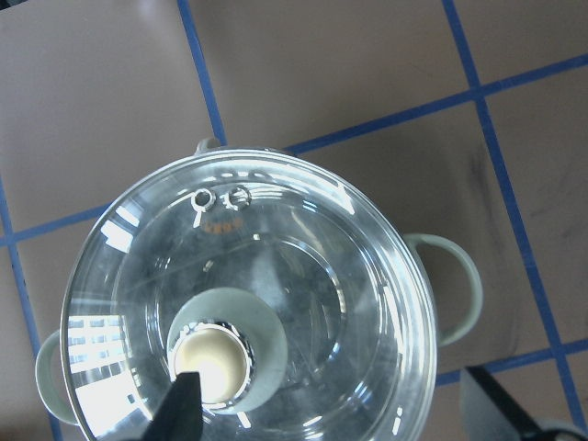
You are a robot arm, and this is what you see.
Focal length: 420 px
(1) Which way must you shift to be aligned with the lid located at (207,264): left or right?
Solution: left
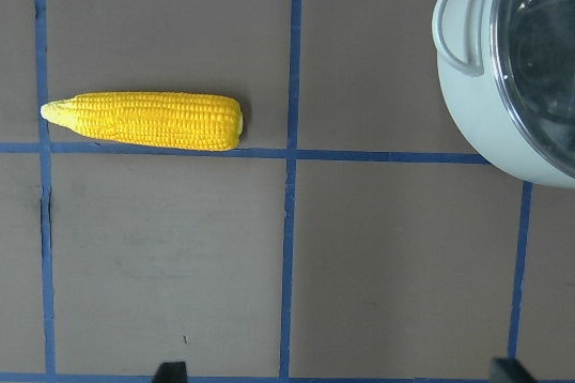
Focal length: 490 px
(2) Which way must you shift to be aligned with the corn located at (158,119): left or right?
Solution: left
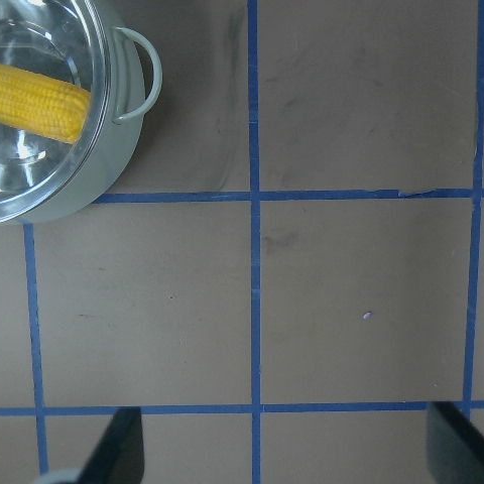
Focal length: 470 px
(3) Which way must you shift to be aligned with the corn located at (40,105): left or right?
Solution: left
